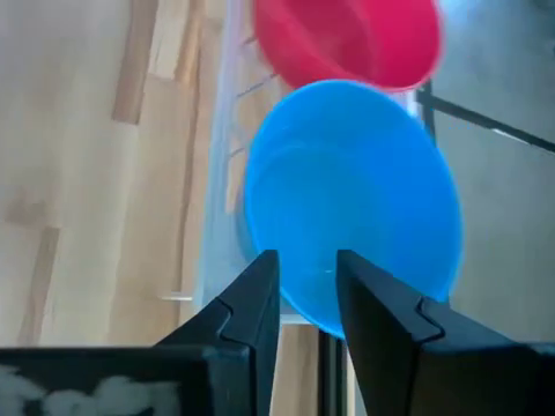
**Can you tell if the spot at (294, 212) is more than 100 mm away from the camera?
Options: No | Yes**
Yes

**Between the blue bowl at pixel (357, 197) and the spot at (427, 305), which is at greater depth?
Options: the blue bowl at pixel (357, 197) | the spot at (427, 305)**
the blue bowl at pixel (357, 197)

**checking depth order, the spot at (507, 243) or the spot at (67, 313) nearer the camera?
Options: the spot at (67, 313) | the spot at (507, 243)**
the spot at (67, 313)

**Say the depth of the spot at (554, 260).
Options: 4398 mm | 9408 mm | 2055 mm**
2055 mm

